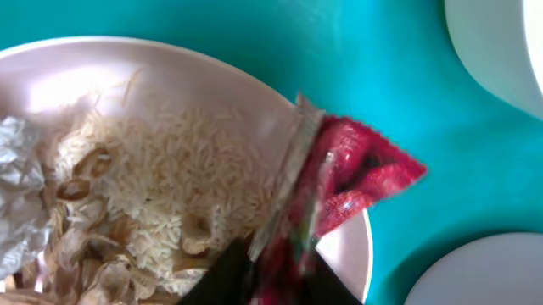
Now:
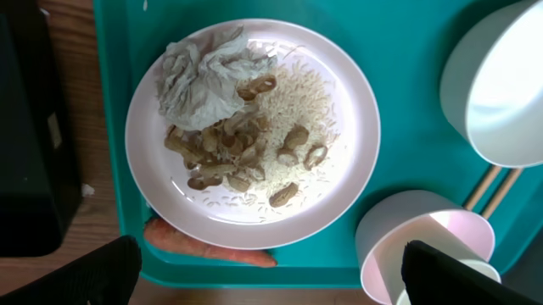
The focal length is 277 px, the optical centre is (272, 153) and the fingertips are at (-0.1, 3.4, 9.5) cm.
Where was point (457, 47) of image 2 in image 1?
out of view
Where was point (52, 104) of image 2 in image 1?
out of view
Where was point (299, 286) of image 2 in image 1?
out of view
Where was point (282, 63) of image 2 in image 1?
[126, 112]
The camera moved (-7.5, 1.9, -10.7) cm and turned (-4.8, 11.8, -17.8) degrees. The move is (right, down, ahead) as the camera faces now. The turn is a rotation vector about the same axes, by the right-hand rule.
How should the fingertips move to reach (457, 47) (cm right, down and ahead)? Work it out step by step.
Match in image 1: out of view, so can't triangulate
Depth ≈ 19.7 cm
Right of the camera ≈ 13.4 cm
Down from the camera ≈ -7.7 cm
Offset = (right, down, depth) − fingertips = (13.4, -7.7, 19.7) − (-0.1, 3.4, 9.5) = (13.5, -11.1, 10.2) cm
Between the fingers? no
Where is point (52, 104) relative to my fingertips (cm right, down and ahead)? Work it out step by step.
Match in image 1: out of view, so can't triangulate
Depth ≈ 17.9 cm
Right of the camera ≈ -14.5 cm
Down from the camera ≈ -3.2 cm
Offset = (right, down, depth) − fingertips = (-14.5, -3.2, 17.9) − (-0.1, 3.4, 9.5) = (-14.4, -6.6, 8.4) cm
Between the fingers? no
